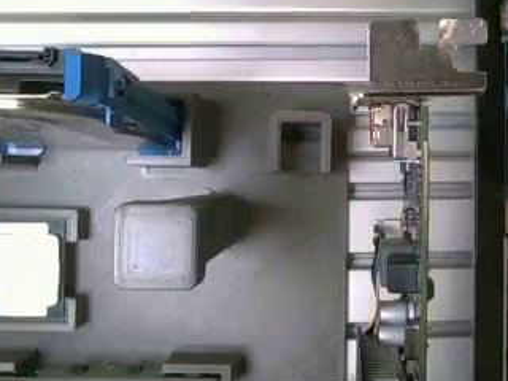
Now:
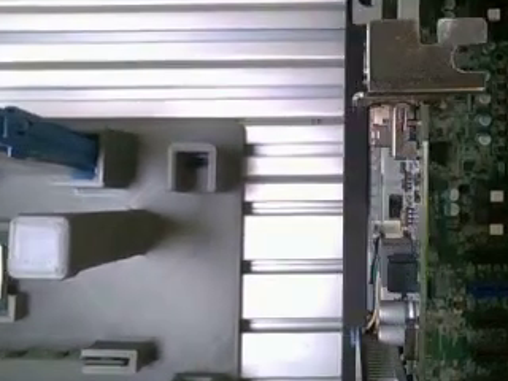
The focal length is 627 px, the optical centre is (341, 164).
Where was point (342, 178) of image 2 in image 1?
[472, 155]
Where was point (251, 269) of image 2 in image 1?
[354, 263]
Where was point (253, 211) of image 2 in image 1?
[356, 195]
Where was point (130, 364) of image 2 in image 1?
out of view
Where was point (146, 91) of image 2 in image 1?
[228, 49]
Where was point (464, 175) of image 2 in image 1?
out of view
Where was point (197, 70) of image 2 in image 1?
[290, 24]
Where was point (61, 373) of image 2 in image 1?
out of view
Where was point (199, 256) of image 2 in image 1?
[296, 249]
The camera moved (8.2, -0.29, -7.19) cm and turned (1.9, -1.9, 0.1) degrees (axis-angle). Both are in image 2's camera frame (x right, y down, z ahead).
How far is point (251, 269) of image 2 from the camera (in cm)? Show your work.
Same point in image 1: (354, 263)
Lens distortion: small
Corrected for the turn = (354, 263) rotated by (-1.9, 1.9, -0.1) degrees = (375, 285)
Shift in x = 375 - 251 = 124 px
Pixels from centre = 375 - 341 = 34 px
Depth = (focal length * move right - pixels from centre * move ahead) / shift = (627 * 8.2 - 34 * (-7.19)) / 124 = (5141.4 - (-244.46)) / 124 = 5385.86 / 124 = 43.4 cm
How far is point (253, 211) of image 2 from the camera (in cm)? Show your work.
Same point in image 1: (356, 195)
Lens distortion: small
Corrected for the turn = (356, 195) rotated by (-1.9, 1.9, -0.1) degrees = (377, 216)
Shift in x = 377 - 253 = 124 px
Pixels from centre = 377 - 341 = 36 px
Depth = (focal length * move right - pixels from centre * move ahead) / shift = (627 * 8.2 - 36 * (-7.19)) / 124 = (5141.4 - (-258.84)) / 124 = 5400.24 / 124 = 43.6 cm
